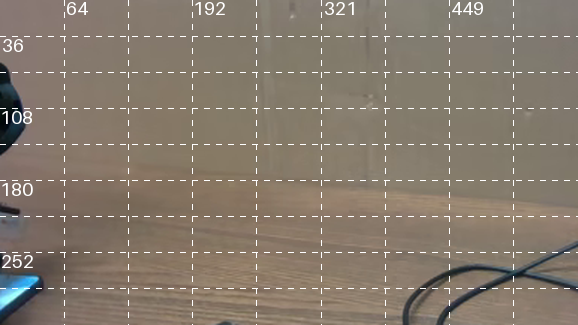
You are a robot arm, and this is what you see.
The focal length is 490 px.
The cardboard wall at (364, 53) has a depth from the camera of 24.0 inches.
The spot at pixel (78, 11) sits 30.1 inches from the camera.
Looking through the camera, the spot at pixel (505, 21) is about 21.0 inches away.
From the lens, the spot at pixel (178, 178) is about 29.1 inches away.
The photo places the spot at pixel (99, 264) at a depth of 20.5 inches.
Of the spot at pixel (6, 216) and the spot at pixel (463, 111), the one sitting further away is the spot at pixel (463, 111).
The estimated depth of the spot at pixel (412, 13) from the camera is 22.5 inches.
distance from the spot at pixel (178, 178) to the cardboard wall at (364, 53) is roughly 12.9 inches
